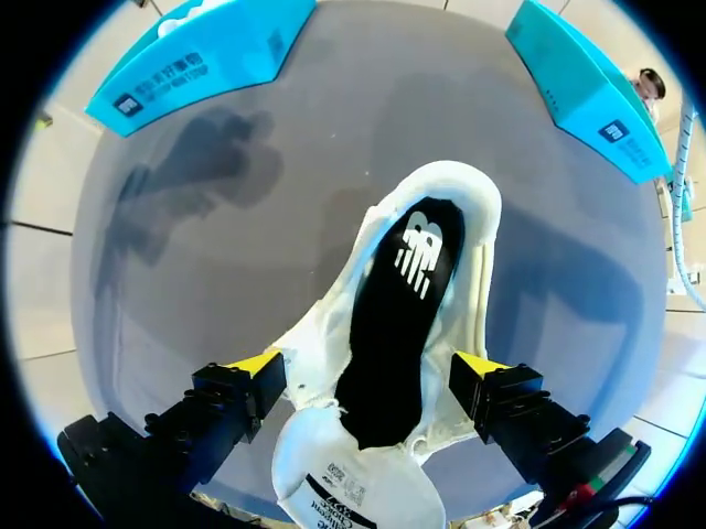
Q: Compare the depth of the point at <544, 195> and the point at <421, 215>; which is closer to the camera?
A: point at <421, 215>
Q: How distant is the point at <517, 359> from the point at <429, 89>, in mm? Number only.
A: 325
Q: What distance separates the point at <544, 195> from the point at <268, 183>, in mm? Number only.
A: 306
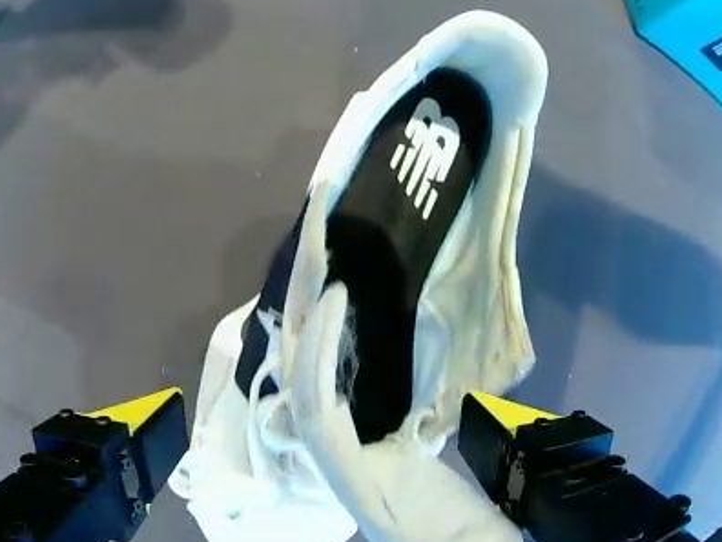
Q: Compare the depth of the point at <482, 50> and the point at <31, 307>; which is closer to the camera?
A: point at <482, 50>
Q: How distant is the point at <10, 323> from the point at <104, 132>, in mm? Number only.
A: 146
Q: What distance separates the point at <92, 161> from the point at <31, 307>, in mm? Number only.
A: 104
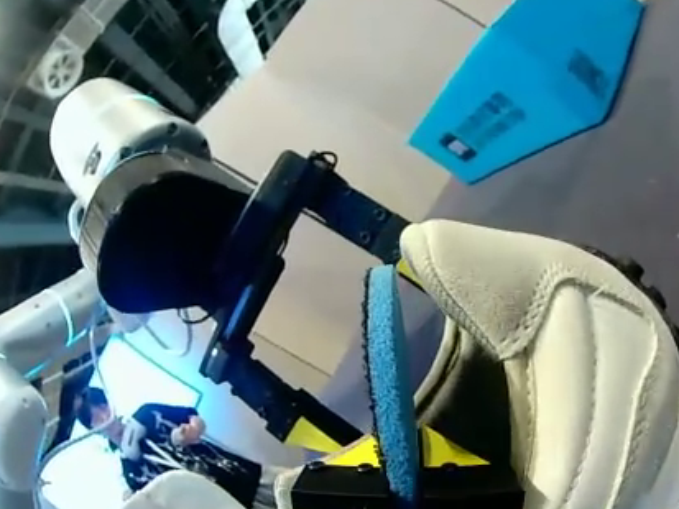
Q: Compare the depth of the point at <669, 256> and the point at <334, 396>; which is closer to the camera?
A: point at <669, 256>
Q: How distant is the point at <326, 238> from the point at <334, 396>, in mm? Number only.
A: 1008
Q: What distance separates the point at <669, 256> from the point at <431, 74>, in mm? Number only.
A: 1831
